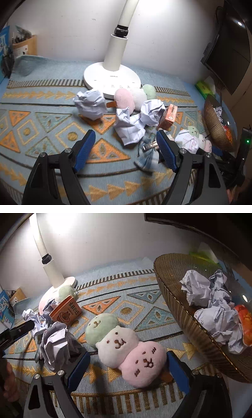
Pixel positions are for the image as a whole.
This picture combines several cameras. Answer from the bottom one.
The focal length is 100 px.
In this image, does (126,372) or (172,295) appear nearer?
(172,295)

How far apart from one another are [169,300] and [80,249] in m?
0.346

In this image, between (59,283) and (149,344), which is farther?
(59,283)

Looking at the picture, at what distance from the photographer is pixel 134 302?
0.571 feet

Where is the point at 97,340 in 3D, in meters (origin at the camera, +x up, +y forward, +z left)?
(-0.020, 0.114, 0.036)

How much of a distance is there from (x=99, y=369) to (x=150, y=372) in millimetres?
67

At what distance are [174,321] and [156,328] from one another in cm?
3.4

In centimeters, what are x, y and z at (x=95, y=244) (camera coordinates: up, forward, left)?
(26.9, 23.2, 10.6)

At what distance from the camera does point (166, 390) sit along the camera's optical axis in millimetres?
87

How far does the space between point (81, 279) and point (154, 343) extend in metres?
0.310

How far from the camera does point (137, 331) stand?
139mm

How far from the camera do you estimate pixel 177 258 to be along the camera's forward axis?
0.464ft

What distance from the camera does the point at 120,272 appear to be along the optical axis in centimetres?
25.4

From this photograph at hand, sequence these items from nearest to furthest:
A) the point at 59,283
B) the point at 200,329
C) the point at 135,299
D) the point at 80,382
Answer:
the point at 200,329 → the point at 80,382 → the point at 135,299 → the point at 59,283

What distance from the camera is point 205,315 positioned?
86 mm

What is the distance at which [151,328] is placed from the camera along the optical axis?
0.455 ft

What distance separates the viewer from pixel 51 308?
0.145 m
